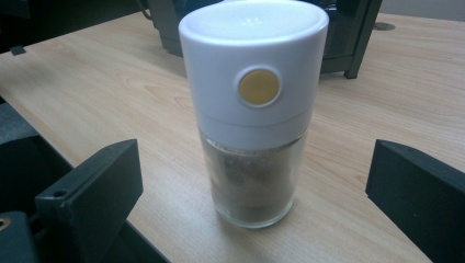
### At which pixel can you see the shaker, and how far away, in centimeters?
(254, 110), 9.0 cm

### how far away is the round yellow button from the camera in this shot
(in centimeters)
Roughly 8.3 cm

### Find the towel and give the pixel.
No towel in view, so I can't say.

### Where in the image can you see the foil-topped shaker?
I can't see the foil-topped shaker here.

